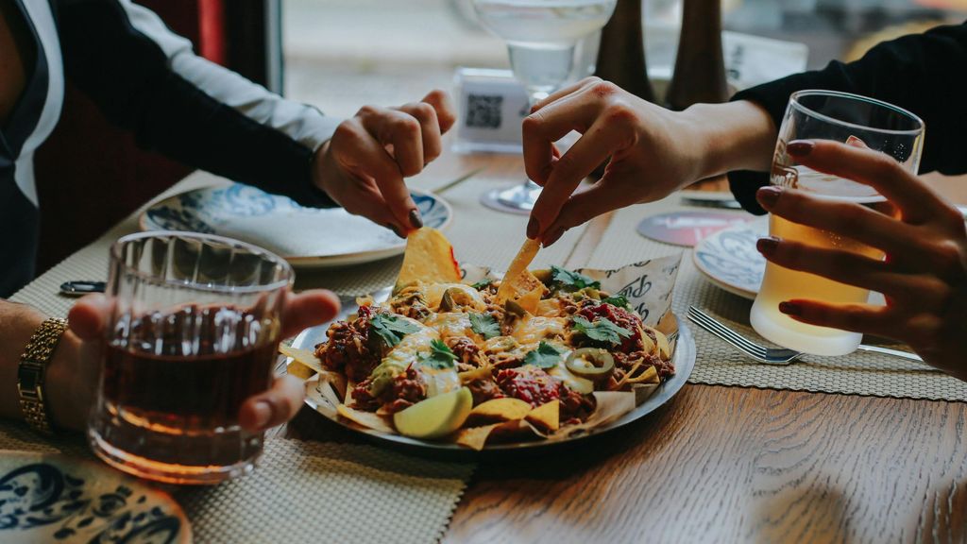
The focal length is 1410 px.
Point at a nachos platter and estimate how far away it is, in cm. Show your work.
Pixel: (486, 356)
Edge pixels: (283, 353), (692, 356)
Apparent size = sqrt((692 - 283)**2 + (356 - 353)**2) = 409 px
Physical size ~ 25.4 cm
Distance = focal length * physical size / apparent size = 1410 * 25.4 / 409 = 87.6 cm
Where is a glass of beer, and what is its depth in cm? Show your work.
Pixel: (827, 187)
Edge pixels: (790, 348), (857, 95)
Apparent size = sqrt((857 - 790)**2 + (348 - 95)**2) = 262 px
Physical size ~ 17.7 cm
Distance = focal length * physical size / apparent size = 1410 * 17.7 / 262 = 95.3 cm
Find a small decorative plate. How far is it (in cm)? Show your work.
Pixel: (286, 224)
Edge pixels: (144, 212), (449, 224)
Apparent size = sqrt((449 - 144)**2 + (224 - 212)**2) = 305 px
Physical size ~ 26.3 cm
Distance = focal length * physical size / apparent size = 1410 * 26.3 / 305 = 121.6 cm
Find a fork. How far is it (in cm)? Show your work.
Pixel: (764, 350)
Edge pixels: (688, 317), (923, 360)
Apparent size = sqrt((923 - 688)**2 + (360 - 317)**2) = 239 px
Physical size ~ 16.6 cm
Distance = focal length * physical size / apparent size = 1410 * 16.6 / 239 = 97.9 cm
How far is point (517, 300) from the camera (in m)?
0.956
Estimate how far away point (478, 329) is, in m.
0.915
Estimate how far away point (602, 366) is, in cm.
86.1
